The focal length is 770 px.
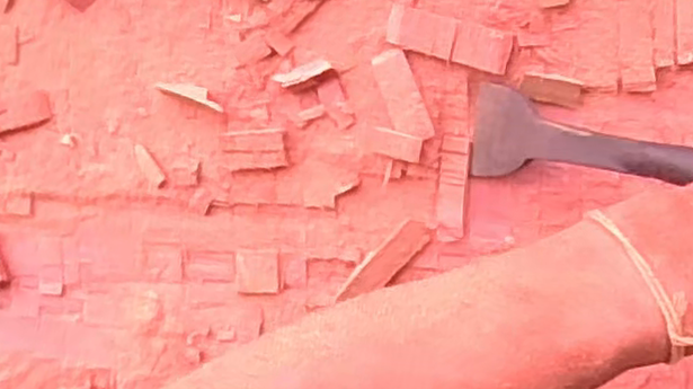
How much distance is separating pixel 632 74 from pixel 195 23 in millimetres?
255

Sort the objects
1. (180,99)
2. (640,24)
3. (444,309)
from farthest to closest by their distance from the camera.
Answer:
(180,99) → (640,24) → (444,309)

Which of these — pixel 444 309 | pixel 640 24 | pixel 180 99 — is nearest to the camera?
pixel 444 309

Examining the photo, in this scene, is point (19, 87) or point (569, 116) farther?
point (19, 87)

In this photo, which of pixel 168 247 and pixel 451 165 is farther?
pixel 168 247

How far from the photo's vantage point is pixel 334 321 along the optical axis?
245 millimetres

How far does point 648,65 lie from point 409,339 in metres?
0.25

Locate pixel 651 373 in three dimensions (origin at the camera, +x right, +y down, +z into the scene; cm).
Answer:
(16.9, 9.9, 42.1)

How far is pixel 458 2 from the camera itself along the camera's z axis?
0.43 meters

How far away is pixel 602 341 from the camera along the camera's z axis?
231 millimetres

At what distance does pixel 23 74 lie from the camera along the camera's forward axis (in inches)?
19.39

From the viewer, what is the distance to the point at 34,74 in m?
0.49

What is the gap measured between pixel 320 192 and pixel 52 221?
0.17 metres

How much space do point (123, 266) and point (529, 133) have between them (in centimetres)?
26.3

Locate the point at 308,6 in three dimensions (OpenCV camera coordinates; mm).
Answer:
(-22, -109, 444)

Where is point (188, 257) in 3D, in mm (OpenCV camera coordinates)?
(-95, 38, 480)

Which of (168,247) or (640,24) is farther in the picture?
(168,247)

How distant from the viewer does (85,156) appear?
48.3 centimetres

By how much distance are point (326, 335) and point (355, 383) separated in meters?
0.02

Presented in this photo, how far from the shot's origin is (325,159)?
450 millimetres

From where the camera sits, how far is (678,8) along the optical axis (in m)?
0.40

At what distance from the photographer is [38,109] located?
49.0 centimetres

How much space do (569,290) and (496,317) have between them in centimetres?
2.6
